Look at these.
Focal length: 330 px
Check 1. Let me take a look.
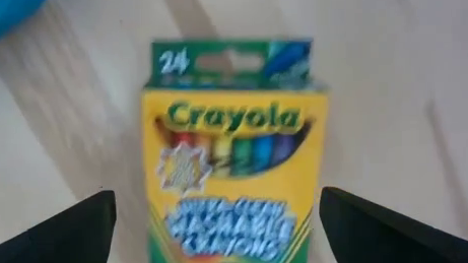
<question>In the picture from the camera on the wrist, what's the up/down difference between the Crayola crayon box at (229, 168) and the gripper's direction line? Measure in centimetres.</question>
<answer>0.6 cm up</answer>
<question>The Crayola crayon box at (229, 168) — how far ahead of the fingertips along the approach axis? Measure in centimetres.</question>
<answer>1.7 cm</answer>
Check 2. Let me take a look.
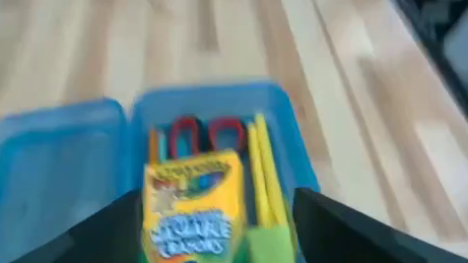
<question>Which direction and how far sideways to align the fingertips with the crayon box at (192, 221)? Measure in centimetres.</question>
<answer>0.7 cm left</answer>
